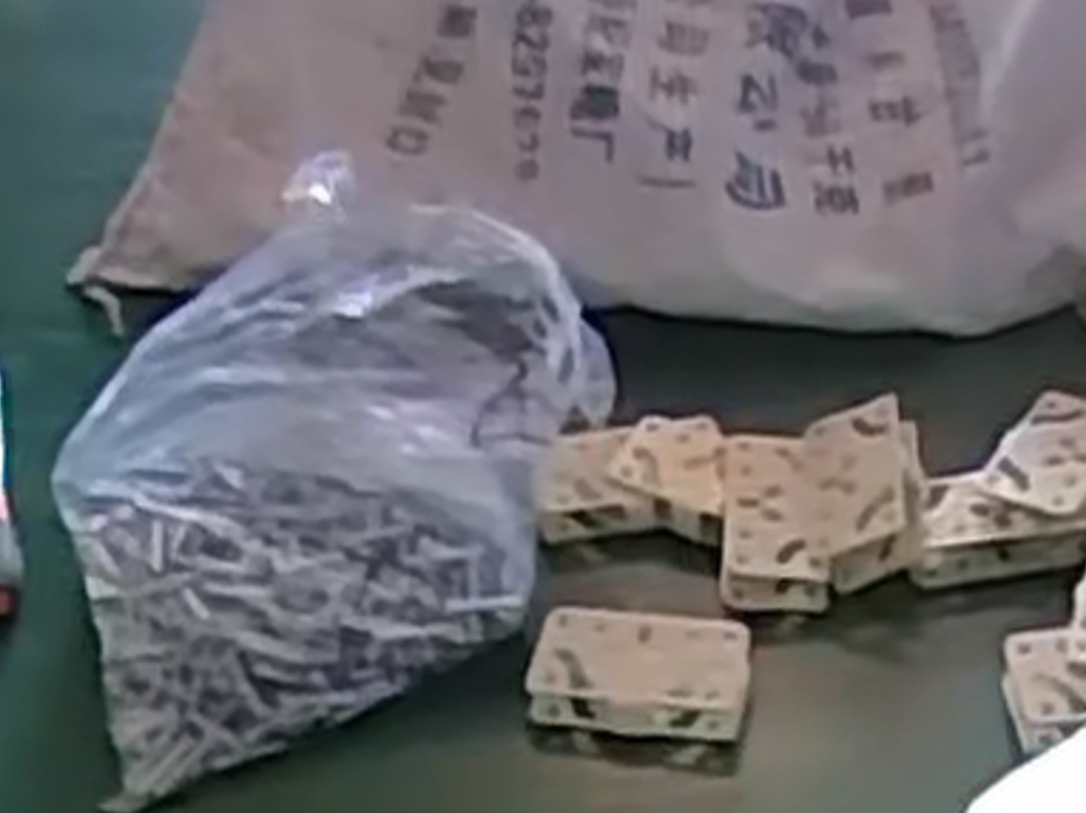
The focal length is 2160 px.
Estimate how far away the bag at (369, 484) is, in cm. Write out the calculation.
Edges: (332, 153), (332, 727)
True size ~ 22.7 cm
Size in the image = 727 - 153 = 574 px
Distance from the camera = focal length * true size / size in the image = 2160 * 22.7 / 574 = 85.4 cm
